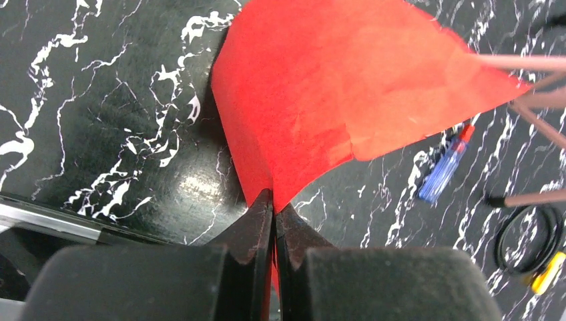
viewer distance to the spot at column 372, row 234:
0.39 m
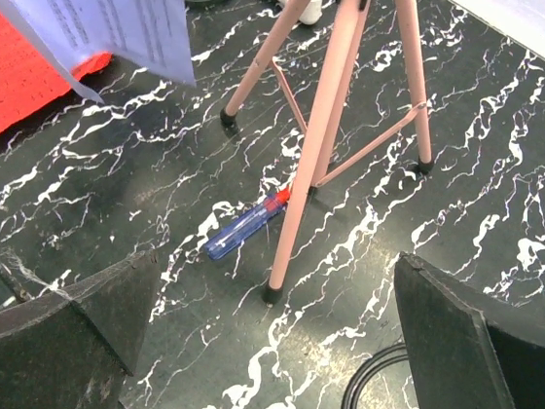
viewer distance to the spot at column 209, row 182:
0.50 m
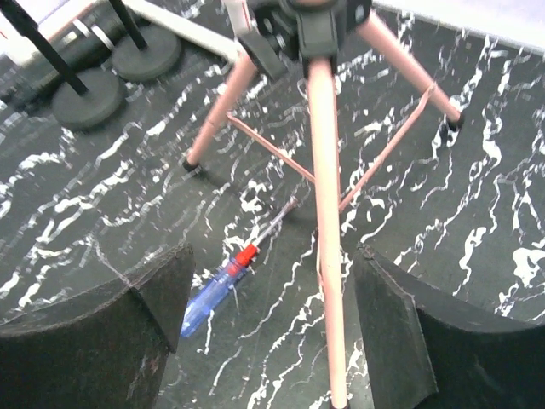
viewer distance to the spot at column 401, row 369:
0.08 m
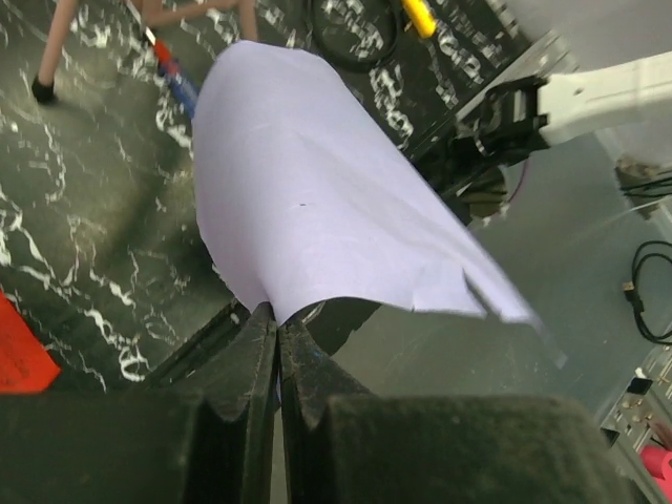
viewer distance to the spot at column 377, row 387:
0.57 m
